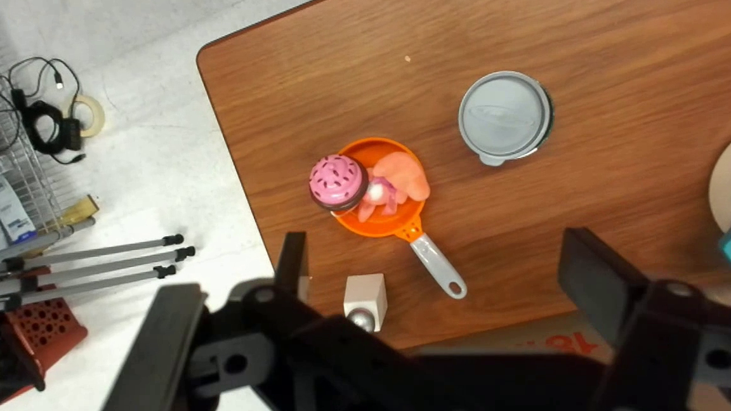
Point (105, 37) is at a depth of 120.8 centimetres.
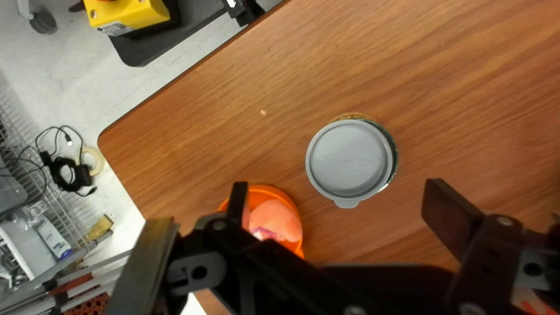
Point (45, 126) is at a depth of 126.3 centimetres.
